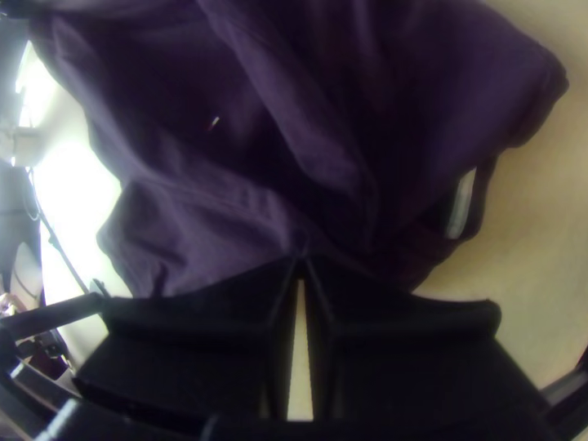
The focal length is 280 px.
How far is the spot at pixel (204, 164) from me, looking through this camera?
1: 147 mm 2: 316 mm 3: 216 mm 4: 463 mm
1
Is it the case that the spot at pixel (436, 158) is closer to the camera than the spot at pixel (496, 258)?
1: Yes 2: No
1
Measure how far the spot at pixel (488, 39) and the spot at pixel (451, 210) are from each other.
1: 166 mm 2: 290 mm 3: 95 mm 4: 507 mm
3
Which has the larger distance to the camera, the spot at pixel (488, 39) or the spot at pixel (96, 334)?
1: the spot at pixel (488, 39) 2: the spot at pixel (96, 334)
2
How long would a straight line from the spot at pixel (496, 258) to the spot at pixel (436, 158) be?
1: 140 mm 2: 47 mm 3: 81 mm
3
